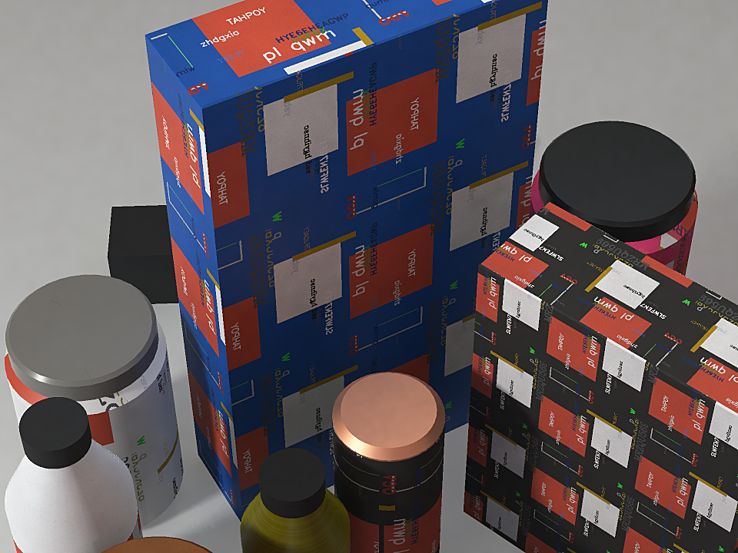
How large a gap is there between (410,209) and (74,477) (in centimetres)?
20.0

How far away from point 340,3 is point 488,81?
0.266ft

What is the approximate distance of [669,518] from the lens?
0.791m

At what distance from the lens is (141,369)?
2.727 ft

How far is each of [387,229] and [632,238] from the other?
143mm

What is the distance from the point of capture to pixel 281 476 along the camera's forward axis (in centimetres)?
76.7

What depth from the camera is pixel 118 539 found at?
775 millimetres

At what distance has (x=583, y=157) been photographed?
2.957 feet

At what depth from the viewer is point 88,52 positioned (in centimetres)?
118.5

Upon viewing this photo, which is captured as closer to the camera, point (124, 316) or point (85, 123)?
point (124, 316)

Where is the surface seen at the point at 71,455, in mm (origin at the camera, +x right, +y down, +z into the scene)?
(-129, 78, 738)

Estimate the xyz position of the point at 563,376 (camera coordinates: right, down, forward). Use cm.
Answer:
(9.0, 4.6, 78.2)

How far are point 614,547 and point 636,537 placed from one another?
0.068 feet

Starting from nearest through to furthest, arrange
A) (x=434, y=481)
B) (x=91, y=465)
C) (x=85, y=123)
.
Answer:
(x=91, y=465)
(x=434, y=481)
(x=85, y=123)

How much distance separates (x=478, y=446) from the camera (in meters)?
0.867

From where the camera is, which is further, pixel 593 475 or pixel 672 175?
pixel 672 175

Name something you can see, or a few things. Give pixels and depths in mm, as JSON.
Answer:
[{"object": "bottle", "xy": [68, 485], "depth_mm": 749}, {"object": "jar", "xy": [104, 372], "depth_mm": 818}]

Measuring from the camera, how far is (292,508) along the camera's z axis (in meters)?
0.761
